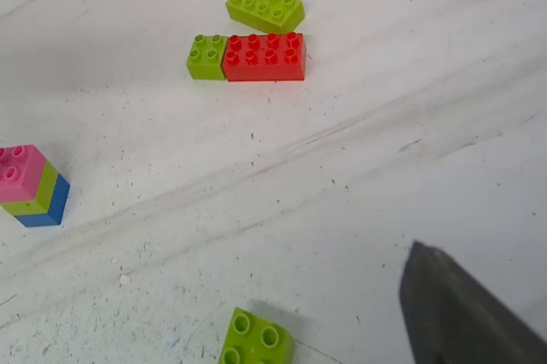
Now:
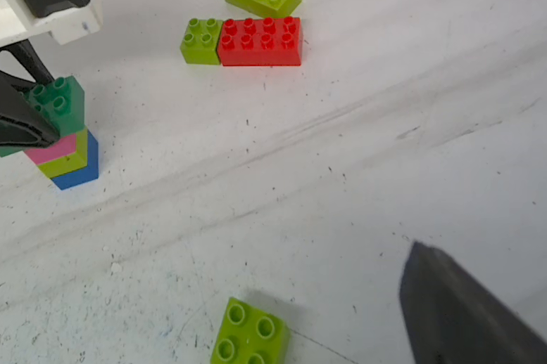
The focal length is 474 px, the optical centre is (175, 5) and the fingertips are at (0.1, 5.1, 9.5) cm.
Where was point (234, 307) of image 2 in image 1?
[240, 317]
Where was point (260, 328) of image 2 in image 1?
[265, 337]
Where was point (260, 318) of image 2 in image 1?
[265, 328]
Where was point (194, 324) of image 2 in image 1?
[201, 335]
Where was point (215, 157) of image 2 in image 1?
[220, 171]
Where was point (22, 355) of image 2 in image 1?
out of view
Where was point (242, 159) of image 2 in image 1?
[247, 173]
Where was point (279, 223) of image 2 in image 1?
[283, 234]
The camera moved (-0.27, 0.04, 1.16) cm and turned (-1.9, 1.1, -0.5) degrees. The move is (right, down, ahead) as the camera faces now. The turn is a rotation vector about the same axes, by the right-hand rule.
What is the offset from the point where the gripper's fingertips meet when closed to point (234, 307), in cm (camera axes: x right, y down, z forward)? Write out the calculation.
In image 1: (240, 317)
Lens distortion: small
With the camera's turn undone = (240, 317) rotated by (1.9, -1.1, 0.5) degrees = (227, 295)
Parallax in y = 295 - 307 = -12 px
Pixels from centre = 295 - 5 = 290 px
Depth = (focal length * move down - pixels from centre * move ahead) / parallax = (474 * 0.04 - 290 * 1.16) / (-12) = (18.96 - 336.4) / (-12) = -317.44 / (-12) = 26.5 cm
Right of the camera ≈ 3.3 cm
Down from the camera ≈ 15.9 cm
From the fingertips = (right, down, depth) - fingertips = (3.3, 15.9, 26.5) - (0.1, 5.1, 9.5) = (3.2, 10.8, 17.0) cm
Between the fingers? no
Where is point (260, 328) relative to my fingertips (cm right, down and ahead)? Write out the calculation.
In image 1: (265, 337)
Lens distortion: small
With the camera's turn undone = (265, 337) rotated by (1.9, -1.1, 0.5) degrees = (251, 314)
Parallax in y = 314 - 328 = -14 px
Pixels from centre = 314 - 5 = 309 px
Depth = (focal length * move down - pixels from centre * move ahead) / parallax = (474 * 0.04 - 309 * 1.16) / (-14) = (18.96 - 358.44) / (-14) = -339.48 / (-14) = 24.2 cm
Right of the camera ≈ 4.4 cm
Down from the camera ≈ 15.5 cm
From the fingertips = (right, down, depth) - fingertips = (4.4, 15.5, 24.2) - (0.1, 5.1, 9.5) = (4.3, 10.4, 14.7) cm
Between the fingers? no
